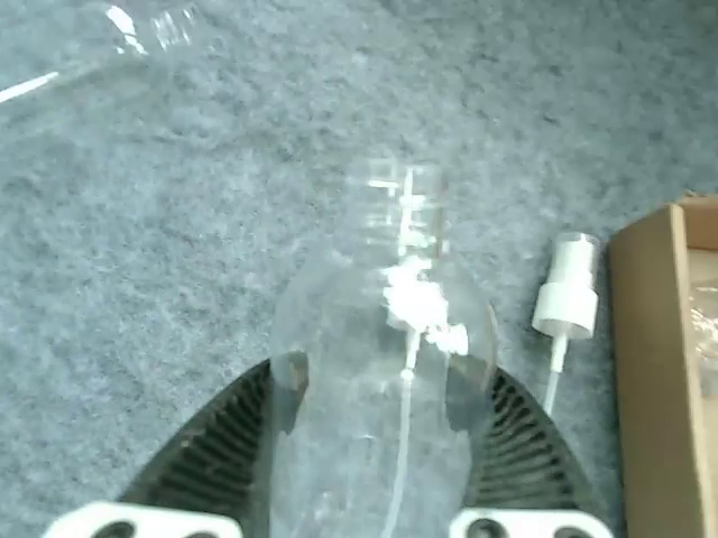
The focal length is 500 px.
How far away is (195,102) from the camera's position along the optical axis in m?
0.209

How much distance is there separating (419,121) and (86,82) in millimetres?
137

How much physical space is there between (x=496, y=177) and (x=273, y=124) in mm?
100

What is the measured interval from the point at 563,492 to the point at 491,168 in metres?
0.168

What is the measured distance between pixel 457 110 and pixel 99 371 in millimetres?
181

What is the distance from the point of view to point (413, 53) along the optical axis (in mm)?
235

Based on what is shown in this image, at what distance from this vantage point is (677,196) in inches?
9.54

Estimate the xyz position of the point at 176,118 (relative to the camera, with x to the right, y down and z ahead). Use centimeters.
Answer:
(-7.9, -6.1, 20.6)

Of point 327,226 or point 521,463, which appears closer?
point 521,463

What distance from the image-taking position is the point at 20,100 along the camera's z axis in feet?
0.641

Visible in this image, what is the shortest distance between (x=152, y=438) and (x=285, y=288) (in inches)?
2.75

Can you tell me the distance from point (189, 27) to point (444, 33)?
0.115m

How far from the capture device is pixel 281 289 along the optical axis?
0.197m

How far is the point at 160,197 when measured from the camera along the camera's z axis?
19.7cm

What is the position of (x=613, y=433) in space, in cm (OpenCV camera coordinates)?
(9.9, 6.7, 20.9)

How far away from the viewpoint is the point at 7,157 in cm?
18.9

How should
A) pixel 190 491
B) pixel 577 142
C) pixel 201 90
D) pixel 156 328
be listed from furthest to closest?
1. pixel 577 142
2. pixel 201 90
3. pixel 156 328
4. pixel 190 491

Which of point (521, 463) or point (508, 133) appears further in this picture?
point (508, 133)

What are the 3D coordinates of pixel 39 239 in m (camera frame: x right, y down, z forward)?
(-0.121, -0.011, 0.185)

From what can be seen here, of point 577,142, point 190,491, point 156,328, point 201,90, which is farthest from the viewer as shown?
point 577,142

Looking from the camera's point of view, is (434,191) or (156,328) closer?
(156,328)

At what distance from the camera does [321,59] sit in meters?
0.225

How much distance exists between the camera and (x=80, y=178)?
193 millimetres
